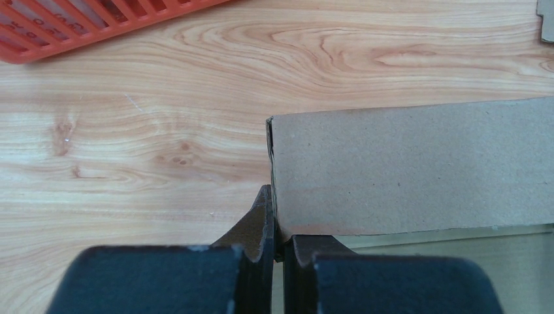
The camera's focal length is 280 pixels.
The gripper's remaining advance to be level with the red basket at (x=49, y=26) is 10.6cm.
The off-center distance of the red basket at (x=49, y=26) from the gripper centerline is 15.5cm left.
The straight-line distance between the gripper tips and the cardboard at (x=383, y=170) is 6.6cm.
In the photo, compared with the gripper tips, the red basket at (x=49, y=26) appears higher.
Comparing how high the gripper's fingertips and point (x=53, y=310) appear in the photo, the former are higher.
